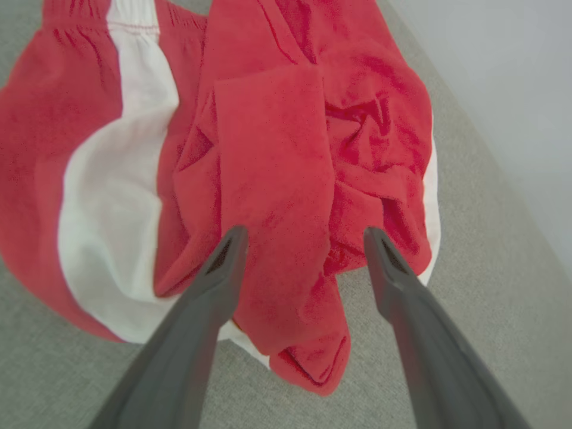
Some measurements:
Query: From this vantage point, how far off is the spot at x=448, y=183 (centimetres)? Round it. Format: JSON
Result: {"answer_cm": 25}
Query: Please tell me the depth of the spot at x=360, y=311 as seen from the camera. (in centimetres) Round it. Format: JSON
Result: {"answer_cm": 18}
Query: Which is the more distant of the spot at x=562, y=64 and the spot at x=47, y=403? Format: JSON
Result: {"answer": "spot at x=562, y=64"}
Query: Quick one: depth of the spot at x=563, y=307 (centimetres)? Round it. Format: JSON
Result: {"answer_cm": 33}
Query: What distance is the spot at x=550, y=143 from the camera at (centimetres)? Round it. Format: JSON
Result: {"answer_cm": 36}
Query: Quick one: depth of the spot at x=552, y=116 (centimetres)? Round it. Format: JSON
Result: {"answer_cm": 33}
